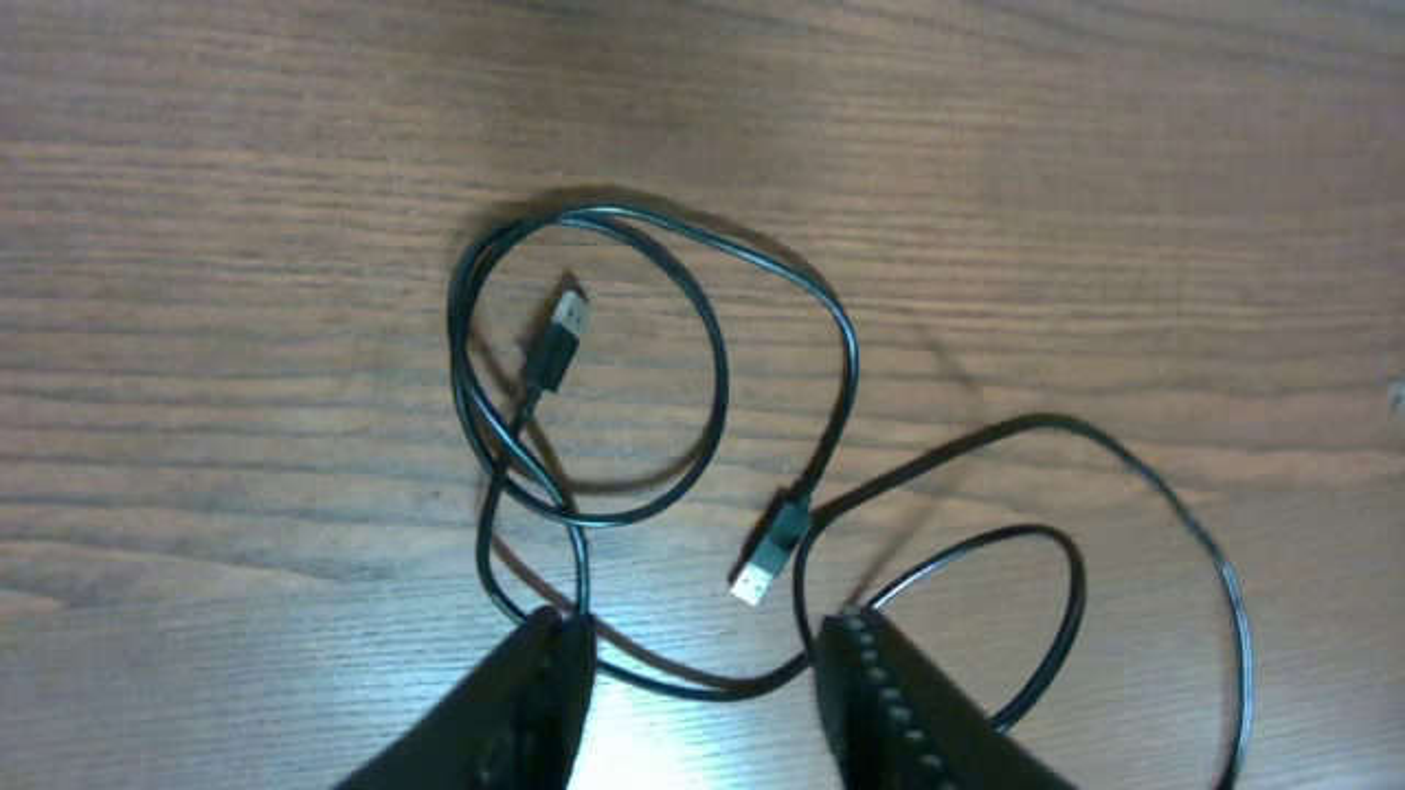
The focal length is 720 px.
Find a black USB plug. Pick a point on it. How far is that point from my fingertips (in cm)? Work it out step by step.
Where the fingertips would meet: at (700, 648), depth ≈ 9.5 cm
Black USB plug: at (558, 339), depth ≈ 23.9 cm
Ahead = object depth − fingertip depth = 23.9 − 9.5 = 14.4 cm
Right of the fingertips ≈ -4.9 cm
Down from the fingertips ≈ -5.3 cm
Straight-line distance = √(ahead² + right² + down²) = √(14.4² + (-4.9)² + (-5.3)²) = 16.1 cm
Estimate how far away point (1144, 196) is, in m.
0.30
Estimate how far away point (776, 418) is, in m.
0.27
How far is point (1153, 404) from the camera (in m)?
0.31
